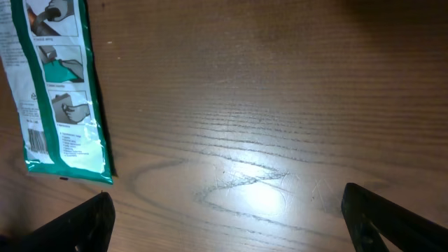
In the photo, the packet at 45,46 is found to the left of the gripper.
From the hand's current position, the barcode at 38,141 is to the left.
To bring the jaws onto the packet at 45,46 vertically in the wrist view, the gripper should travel 48 mm up.
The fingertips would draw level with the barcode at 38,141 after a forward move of 181 mm.
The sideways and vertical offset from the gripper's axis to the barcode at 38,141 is 237 mm left and 68 mm down.
